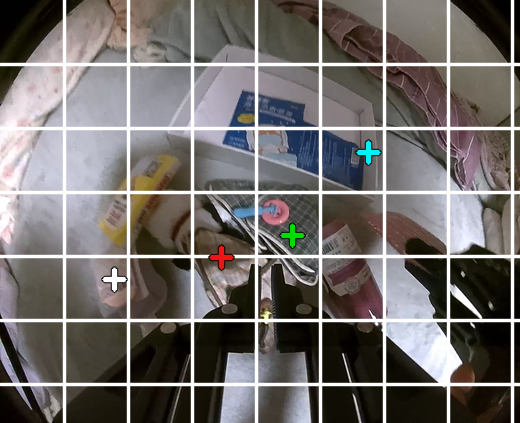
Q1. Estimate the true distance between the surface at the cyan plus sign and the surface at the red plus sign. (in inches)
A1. 10.2

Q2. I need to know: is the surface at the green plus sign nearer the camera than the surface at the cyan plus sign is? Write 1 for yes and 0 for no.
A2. 1

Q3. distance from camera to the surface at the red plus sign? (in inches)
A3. 6.0

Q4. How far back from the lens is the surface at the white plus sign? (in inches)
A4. 5.9

